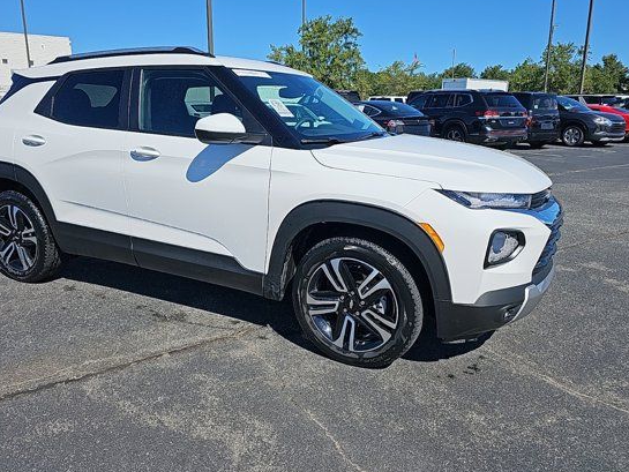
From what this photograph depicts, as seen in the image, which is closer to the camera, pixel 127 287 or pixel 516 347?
pixel 516 347

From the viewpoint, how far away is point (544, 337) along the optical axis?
3.65 meters

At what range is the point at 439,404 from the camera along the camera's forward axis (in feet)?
9.32

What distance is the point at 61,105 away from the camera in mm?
3965

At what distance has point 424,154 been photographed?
3.17 m

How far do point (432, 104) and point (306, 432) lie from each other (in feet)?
48.6

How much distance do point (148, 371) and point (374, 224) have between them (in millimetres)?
1563

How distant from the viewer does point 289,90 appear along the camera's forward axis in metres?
3.72

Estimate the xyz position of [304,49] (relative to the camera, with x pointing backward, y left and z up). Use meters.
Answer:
(-36.69, 0.73, 13.02)

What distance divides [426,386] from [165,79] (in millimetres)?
2598

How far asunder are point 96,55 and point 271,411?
2949 millimetres

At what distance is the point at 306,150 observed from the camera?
3.07 metres

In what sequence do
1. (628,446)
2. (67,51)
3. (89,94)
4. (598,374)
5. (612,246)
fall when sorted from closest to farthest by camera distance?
(628,446), (598,374), (89,94), (612,246), (67,51)

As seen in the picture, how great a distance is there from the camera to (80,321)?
371 centimetres

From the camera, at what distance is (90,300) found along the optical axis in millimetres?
4082

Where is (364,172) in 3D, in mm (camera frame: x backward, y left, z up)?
(-2900, -271, 348)

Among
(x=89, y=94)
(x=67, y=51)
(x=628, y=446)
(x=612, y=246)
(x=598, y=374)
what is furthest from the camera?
(x=67, y=51)

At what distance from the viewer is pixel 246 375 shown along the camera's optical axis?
3.07 metres

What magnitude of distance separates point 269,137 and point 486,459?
2.04 metres

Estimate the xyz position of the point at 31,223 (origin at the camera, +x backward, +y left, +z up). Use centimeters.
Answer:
(-418, 224, 10)

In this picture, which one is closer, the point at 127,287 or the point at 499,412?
the point at 499,412

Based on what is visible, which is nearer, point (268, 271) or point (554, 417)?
point (554, 417)

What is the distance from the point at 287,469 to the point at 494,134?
44.8 ft
